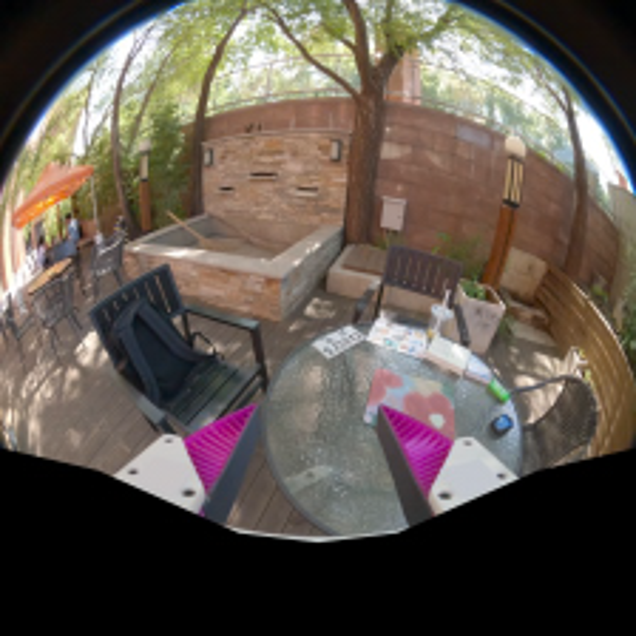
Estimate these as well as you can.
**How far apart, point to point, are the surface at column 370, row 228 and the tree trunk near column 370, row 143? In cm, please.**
The direct distance between the surface at column 370, row 228 and the tree trunk near column 370, row 143 works out to 126.5 cm.

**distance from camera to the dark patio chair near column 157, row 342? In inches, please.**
The depth of the dark patio chair near column 157, row 342 is 35.2 in.

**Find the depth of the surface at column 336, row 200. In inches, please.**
Seen from the camera, the surface at column 336, row 200 lies at a depth of 124.6 in.

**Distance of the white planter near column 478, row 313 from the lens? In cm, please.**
Along the camera's viewing axis, the white planter near column 478, row 313 is 172.0 cm out.

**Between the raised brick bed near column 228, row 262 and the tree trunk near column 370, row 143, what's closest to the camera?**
In the depth comparison of the raised brick bed near column 228, row 262 and the tree trunk near column 370, row 143, the closer one is the raised brick bed.

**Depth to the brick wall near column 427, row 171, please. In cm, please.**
Looking through the camera, the brick wall near column 427, row 171 is about 272.7 cm away.

